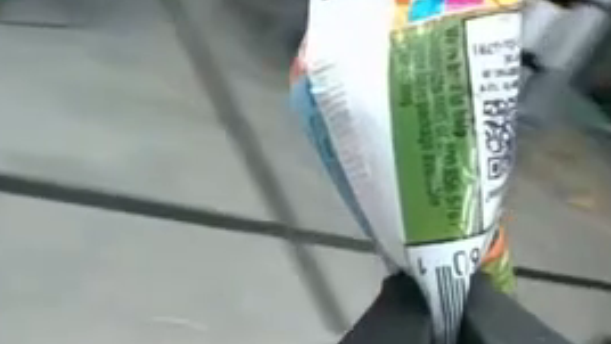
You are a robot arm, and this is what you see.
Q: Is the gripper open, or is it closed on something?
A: It is closed on the end of a colourful plastic wrapper.
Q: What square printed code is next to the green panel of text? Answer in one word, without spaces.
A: QRcode
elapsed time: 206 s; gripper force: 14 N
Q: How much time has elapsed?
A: The elapsed time is 206 s.
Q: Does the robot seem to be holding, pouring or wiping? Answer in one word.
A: Holding
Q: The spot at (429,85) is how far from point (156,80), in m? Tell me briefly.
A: approx 2.89 metres
